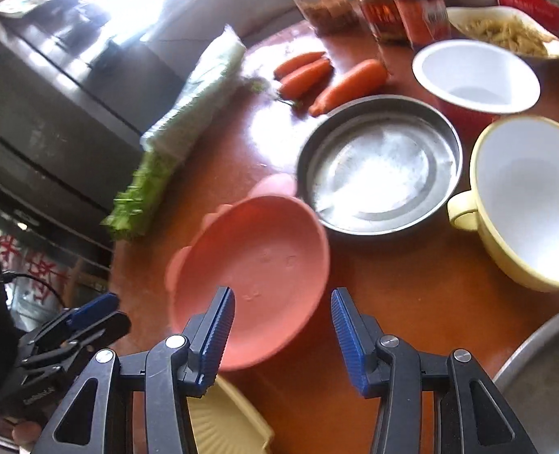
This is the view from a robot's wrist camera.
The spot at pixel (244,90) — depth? 40.9 cm
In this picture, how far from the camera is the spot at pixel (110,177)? 87.1 cm
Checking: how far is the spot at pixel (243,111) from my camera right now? 36.5 cm
